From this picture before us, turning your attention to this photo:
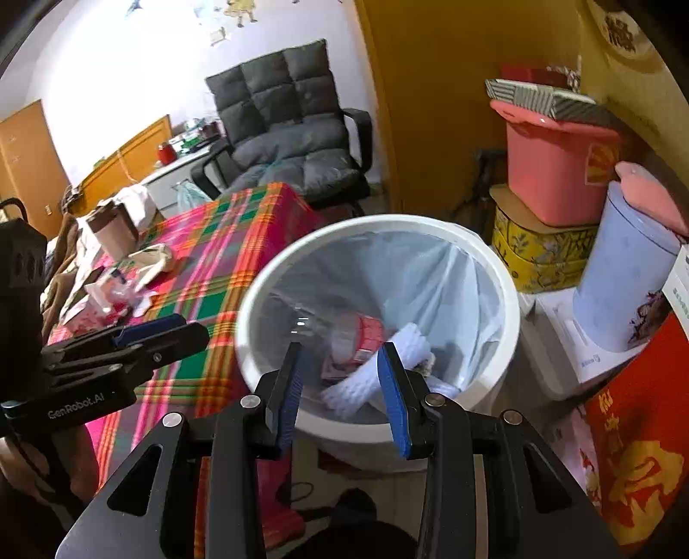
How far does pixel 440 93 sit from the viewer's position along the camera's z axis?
0.390 metres

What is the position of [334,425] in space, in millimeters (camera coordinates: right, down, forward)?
(-2, 85, 144)

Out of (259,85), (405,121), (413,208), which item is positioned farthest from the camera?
(259,85)

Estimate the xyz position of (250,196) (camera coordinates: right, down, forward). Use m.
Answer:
(-0.165, -0.168, 0.464)

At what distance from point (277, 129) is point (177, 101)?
0.857 metres

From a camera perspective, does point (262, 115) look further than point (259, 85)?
Yes

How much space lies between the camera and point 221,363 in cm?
20.5

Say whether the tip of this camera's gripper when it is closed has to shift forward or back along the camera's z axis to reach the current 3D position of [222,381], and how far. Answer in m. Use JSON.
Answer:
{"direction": "forward", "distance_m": 0.064}

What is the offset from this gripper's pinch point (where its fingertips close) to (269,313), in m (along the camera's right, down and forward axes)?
(-0.068, -0.009, 0.124)

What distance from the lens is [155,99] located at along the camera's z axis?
95.9 centimetres

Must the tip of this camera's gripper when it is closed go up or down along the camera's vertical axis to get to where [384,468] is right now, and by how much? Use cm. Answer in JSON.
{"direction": "down", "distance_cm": 12.7}

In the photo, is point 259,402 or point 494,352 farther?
point 494,352

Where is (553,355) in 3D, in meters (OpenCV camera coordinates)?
(0.396, 0.130, 0.354)

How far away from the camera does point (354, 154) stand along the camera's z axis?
813mm

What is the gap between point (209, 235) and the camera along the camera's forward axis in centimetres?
39.3

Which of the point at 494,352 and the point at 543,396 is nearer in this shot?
the point at 494,352

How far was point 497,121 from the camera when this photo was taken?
40.5 cm

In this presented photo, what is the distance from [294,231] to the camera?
42.4 centimetres

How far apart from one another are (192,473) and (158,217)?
1.296m

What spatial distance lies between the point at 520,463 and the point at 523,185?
53.2cm

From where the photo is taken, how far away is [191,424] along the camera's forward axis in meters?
0.067

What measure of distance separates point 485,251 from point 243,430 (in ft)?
0.773

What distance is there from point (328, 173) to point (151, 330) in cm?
54.3

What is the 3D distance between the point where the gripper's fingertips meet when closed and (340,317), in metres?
0.138

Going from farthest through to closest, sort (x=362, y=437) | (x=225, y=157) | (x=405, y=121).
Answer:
(x=225, y=157), (x=405, y=121), (x=362, y=437)

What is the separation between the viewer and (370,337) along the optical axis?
0.882ft

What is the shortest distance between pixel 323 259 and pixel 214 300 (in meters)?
0.134
